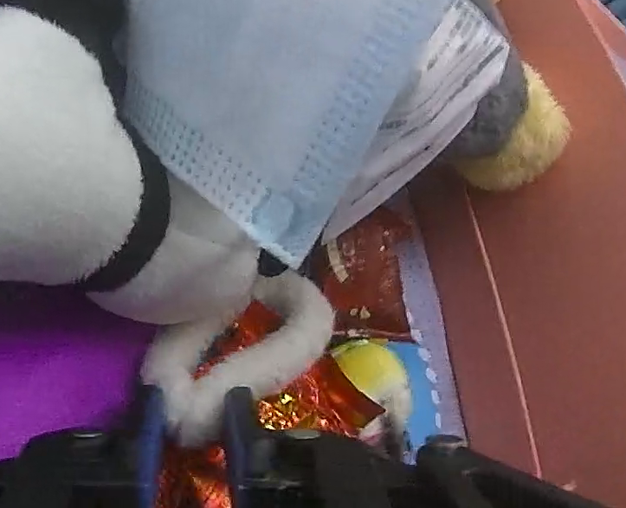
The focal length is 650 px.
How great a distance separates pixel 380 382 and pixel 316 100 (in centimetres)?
11.8

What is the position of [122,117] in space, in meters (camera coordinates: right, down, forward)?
(-0.042, -0.031, 0.139)

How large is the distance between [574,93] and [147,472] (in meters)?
0.233

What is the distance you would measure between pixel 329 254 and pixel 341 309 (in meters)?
0.020

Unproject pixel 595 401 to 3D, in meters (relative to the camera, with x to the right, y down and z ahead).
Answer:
(0.111, 0.056, 0.231)

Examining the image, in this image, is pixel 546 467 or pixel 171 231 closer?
pixel 171 231

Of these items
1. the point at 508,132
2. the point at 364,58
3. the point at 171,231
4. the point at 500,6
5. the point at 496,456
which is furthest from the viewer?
the point at 500,6

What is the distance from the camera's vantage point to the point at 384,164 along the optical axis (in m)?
0.152

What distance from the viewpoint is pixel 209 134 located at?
132 mm

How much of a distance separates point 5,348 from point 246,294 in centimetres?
6.5

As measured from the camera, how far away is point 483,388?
0.878ft

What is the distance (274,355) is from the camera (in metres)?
0.165

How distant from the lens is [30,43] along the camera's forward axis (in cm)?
11.4

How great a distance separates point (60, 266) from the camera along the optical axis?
12.9 cm

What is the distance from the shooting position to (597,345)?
0.769ft

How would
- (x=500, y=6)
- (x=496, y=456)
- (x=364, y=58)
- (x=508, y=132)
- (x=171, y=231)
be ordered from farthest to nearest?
1. (x=500, y=6)
2. (x=496, y=456)
3. (x=508, y=132)
4. (x=171, y=231)
5. (x=364, y=58)

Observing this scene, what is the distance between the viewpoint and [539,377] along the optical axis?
25.1cm

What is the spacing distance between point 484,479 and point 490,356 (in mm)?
183

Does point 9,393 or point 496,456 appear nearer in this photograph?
point 9,393

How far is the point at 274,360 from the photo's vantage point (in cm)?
16.4

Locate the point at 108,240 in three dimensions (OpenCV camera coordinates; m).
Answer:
(-0.042, -0.003, 0.130)

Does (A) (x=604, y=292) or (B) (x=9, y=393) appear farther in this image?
(A) (x=604, y=292)
